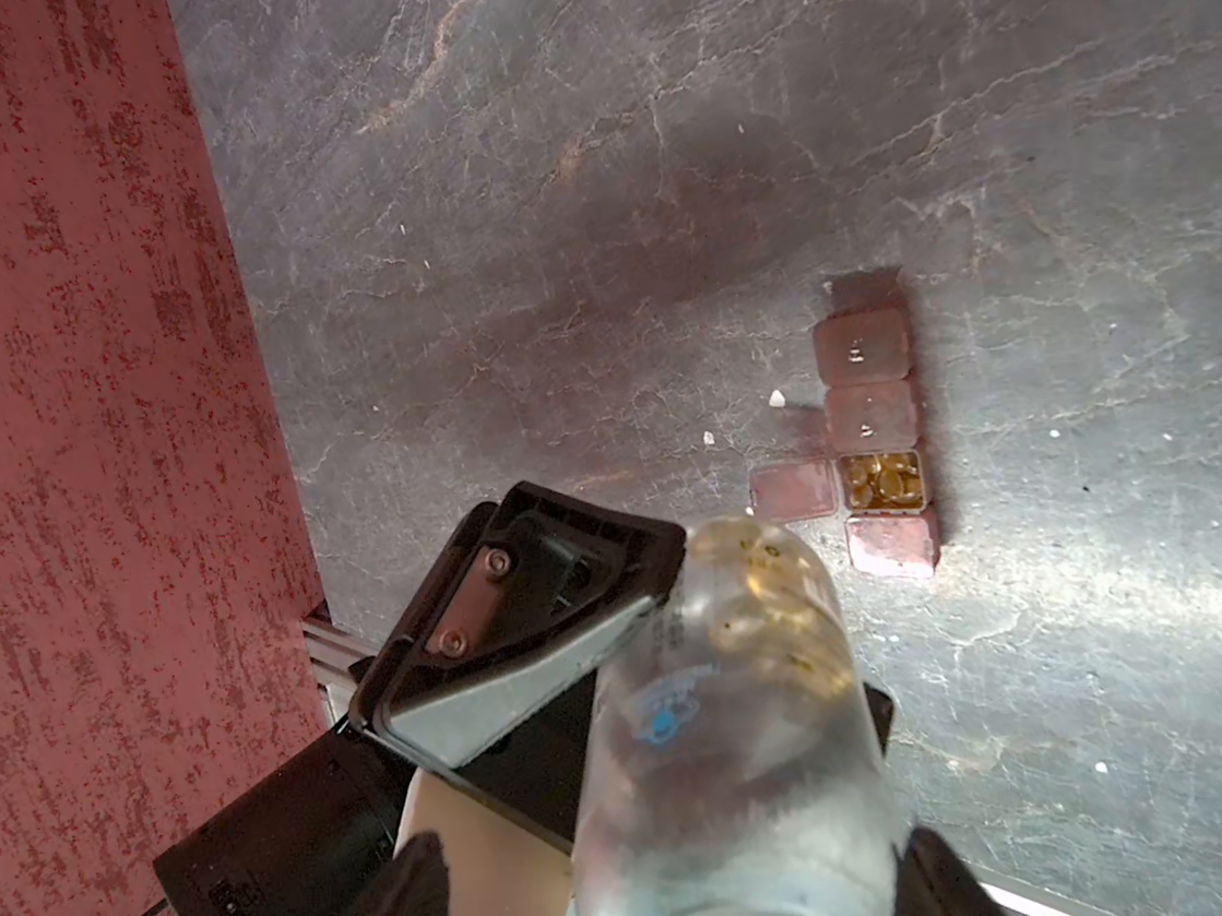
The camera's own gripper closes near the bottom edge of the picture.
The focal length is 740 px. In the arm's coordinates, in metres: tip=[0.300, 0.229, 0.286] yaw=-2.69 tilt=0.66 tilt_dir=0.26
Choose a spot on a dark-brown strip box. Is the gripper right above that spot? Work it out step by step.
Dark-brown strip box: pixel (873, 415)
Where the gripper would land: (658, 875)
Error right in the picture ≈ -0.068 m, after correcting for the viewing angle (in raw pixels, the point is right of the landing spot)
Error up in the picture ≈ -0.014 m, after correcting for the viewing angle (in raw pixels, the point is above the landing spot)
Picture right, in the arm's axes = (cos(yaw), sin(yaw)) = (cos(-2.69), sin(-2.69)) = (-0.900, -0.436)
Picture up, in the arm's axes = (-sin(yaw), cos(yaw)) = (0.436, -0.900)
Move = error right · picture right + error up · picture up = -0.068 · (-0.900, -0.436) + (-0.014) · (0.436, -0.900) = (0.055, 0.042) m
New position = tip + move = (0.300, 0.229) + (0.055, 0.042) = (0.355, 0.271) m
Distance to move = √(0.055² + 0.042²) = 0.069 m
Lined up (within 0.02 m)? 0.069 ≥ 0.02, so no
